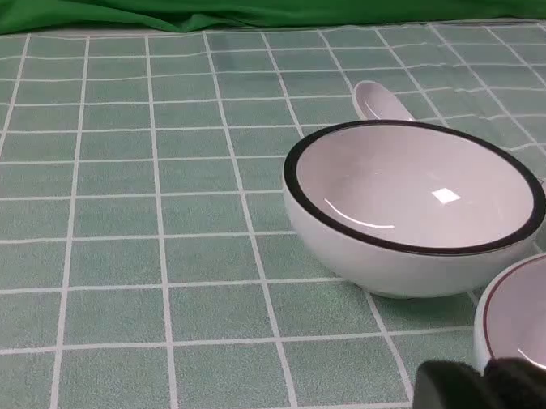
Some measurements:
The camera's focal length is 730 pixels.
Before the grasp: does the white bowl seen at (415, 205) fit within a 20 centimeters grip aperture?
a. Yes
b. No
a
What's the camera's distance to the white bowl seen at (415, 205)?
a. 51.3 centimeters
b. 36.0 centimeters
b
